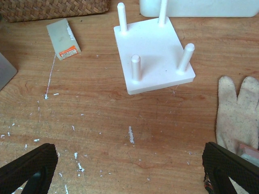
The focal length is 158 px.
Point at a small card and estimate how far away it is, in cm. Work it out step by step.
Location: (64, 38)
Endpoints: (52, 43), (73, 34)
Size in the image = √((73 − 52)² + (43 − 34)²) = 23 px
Real size ≈ 4.8 cm
Depth = focal length × real size ÷ size in the image = 158 × 4.8 ÷ 23 = 33.0 cm
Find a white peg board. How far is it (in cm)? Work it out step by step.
Location: (151, 56)
Endpoints: (119, 50), (177, 37)
Size in the image = √((177 − 119)² + (50 − 37)²) = 59 px
Real size ≈ 11.9 cm
Depth = focal length × real size ÷ size in the image = 158 × 11.9 ÷ 59 = 31.9 cm
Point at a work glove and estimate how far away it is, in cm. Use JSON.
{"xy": [239, 113], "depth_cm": 24.4}
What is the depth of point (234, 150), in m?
0.22
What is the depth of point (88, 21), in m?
0.37
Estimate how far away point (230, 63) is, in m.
0.29
